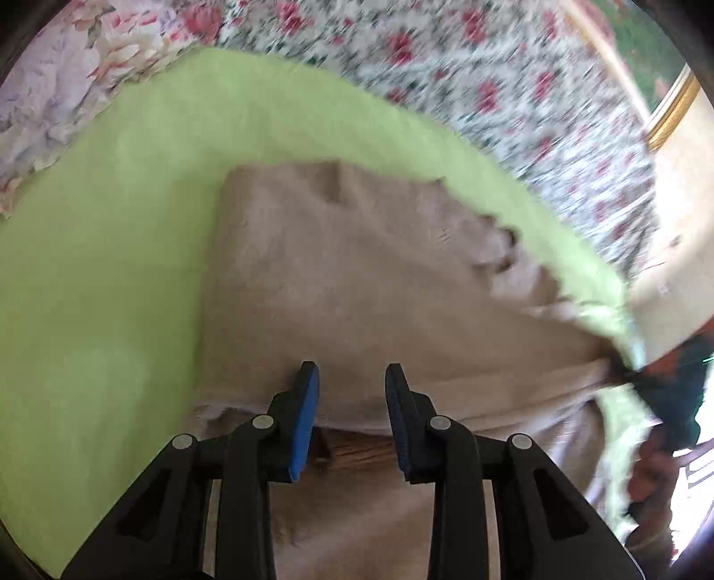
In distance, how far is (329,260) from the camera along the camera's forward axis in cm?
18.7

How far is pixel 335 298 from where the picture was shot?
173mm

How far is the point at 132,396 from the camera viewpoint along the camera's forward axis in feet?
0.355

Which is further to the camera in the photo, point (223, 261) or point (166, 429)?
point (223, 261)

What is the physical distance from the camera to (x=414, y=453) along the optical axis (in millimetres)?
70

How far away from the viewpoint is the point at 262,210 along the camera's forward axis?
0.180 m

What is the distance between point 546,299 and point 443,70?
0.363 meters

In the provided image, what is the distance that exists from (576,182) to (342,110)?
50.7 centimetres

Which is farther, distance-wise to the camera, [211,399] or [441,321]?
[441,321]

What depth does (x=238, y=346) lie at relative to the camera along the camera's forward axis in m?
0.138

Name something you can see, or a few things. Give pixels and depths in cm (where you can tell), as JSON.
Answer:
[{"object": "green sheet", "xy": [112, 268]}, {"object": "brown ribbed band", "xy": [362, 451]}, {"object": "beige knit sweater", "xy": [357, 277], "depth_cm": 19.3}]

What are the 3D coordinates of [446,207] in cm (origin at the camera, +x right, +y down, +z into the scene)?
(10.4, -10.3, 28.4)

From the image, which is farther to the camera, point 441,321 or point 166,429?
point 441,321

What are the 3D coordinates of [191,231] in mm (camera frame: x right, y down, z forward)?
(-114, -48, 166)

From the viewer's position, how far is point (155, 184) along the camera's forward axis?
0.162 m

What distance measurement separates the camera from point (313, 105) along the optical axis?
0.846ft

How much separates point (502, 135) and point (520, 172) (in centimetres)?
8.9

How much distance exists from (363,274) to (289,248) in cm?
5.6
